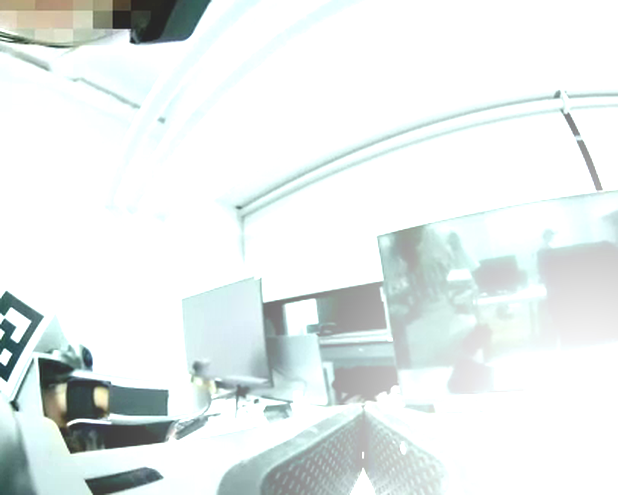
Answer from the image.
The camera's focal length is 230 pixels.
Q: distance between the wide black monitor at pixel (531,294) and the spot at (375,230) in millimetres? 668 millimeters
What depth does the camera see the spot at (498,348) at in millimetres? 279 millimeters
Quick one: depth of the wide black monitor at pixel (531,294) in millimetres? 261 millimeters
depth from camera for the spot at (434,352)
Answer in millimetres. 348 millimeters
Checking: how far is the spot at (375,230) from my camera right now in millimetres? 908 millimeters
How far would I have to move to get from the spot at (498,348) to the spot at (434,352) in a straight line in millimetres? 119 millimeters
